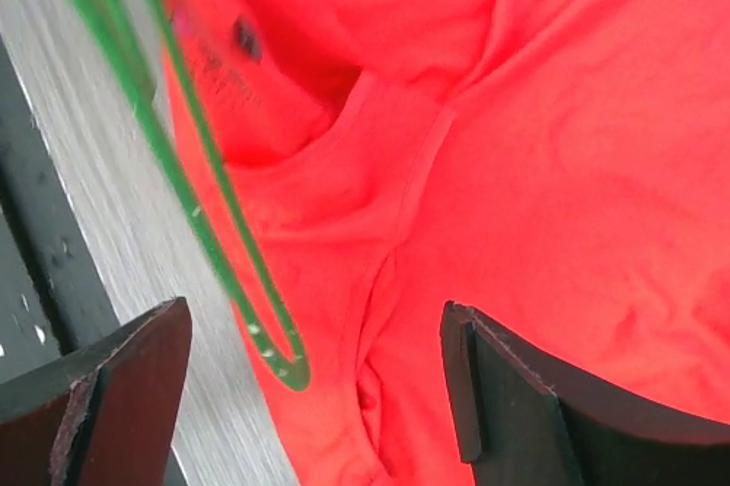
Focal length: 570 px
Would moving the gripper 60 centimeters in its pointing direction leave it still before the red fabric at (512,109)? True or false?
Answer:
False
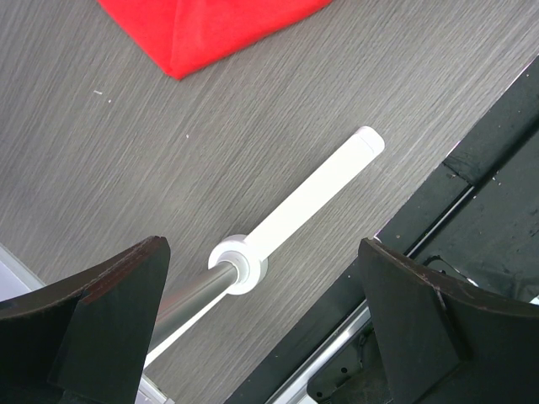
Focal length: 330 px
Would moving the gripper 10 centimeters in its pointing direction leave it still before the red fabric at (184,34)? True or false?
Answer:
True
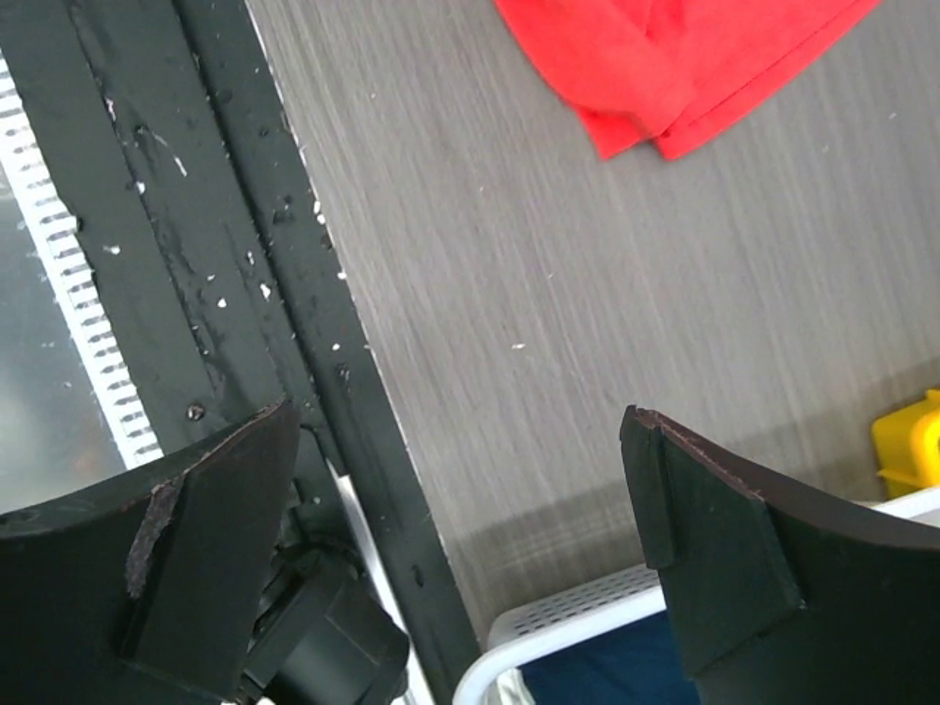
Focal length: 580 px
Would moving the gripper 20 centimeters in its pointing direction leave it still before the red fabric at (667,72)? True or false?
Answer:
True
